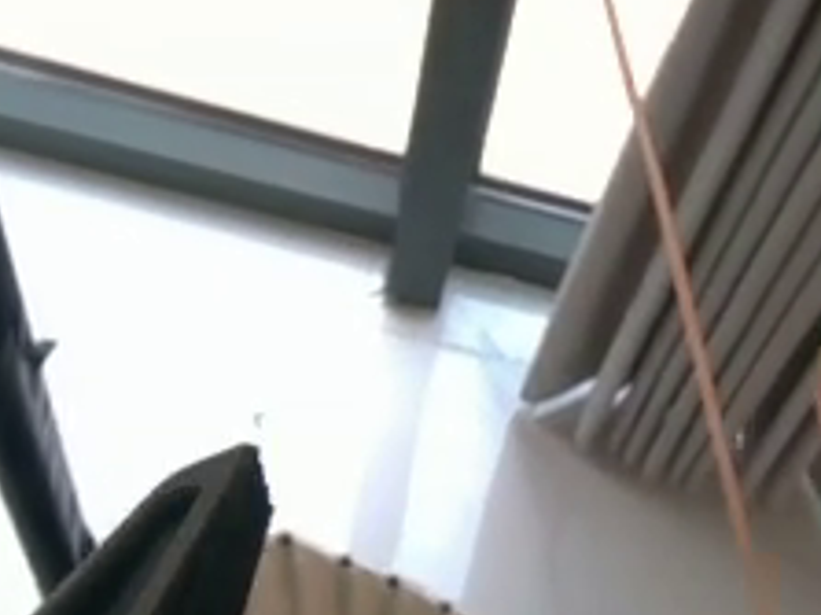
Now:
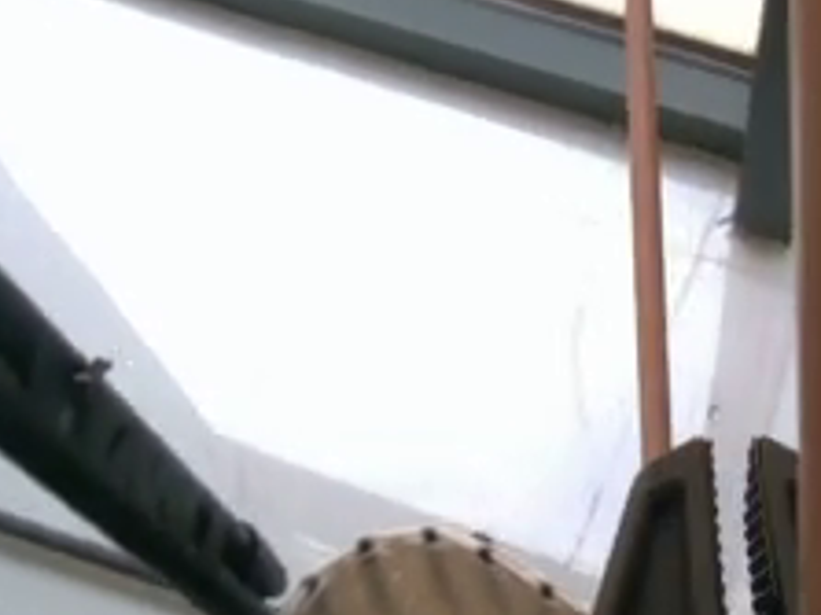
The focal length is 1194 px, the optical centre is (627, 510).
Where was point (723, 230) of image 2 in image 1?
[376, 301]
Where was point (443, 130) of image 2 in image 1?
[105, 219]
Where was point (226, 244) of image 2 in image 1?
out of view
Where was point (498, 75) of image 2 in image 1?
[154, 169]
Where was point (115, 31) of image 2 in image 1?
out of view
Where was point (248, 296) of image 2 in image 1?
out of view
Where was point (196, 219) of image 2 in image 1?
out of view
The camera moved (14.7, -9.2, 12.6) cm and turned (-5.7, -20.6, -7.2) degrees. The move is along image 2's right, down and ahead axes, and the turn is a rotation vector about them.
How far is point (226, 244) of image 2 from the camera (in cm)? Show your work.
Same point in image 1: out of view, so can't triangulate
Depth ≈ 115.0 cm
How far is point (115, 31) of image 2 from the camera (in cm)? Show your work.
Same point in image 1: out of view, so can't triangulate
Depth ≈ 120.1 cm
